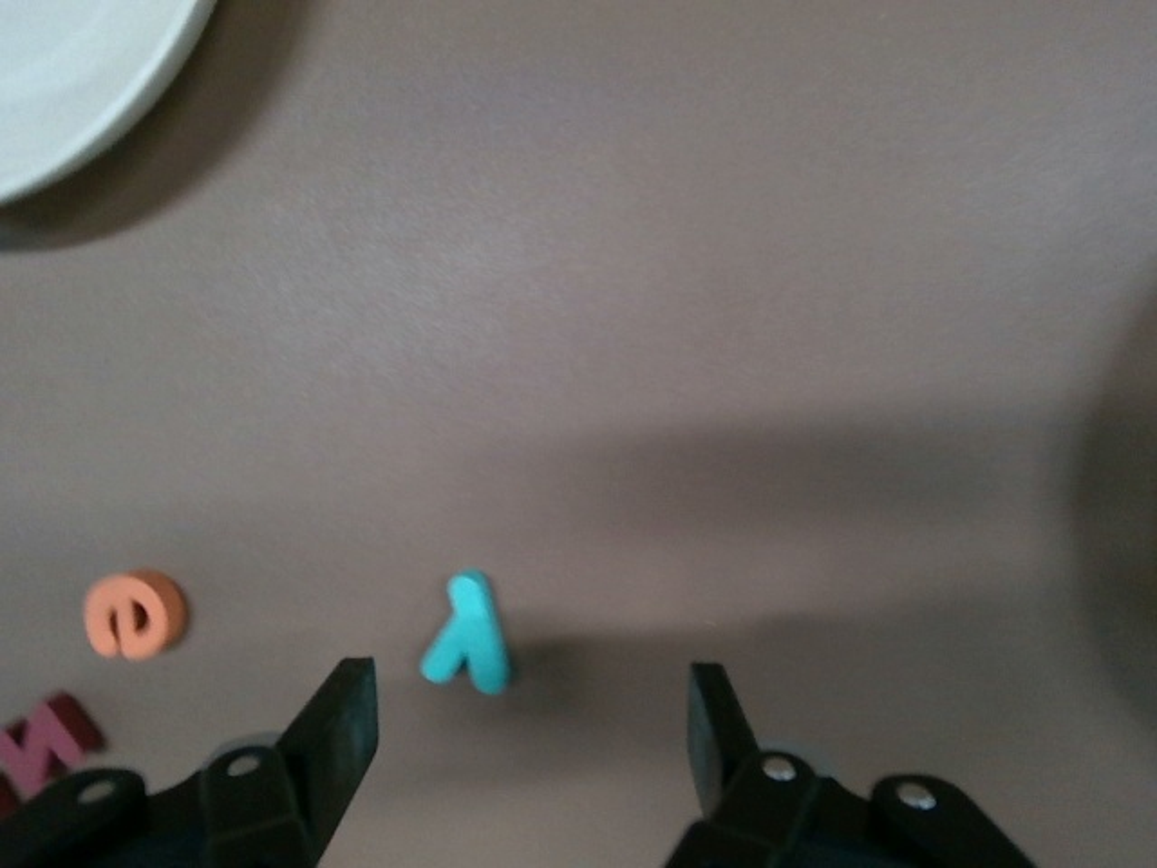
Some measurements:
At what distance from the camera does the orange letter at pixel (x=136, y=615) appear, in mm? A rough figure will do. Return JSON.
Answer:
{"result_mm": 201}
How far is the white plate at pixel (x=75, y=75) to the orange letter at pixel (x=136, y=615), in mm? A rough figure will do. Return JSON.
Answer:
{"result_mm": 149}
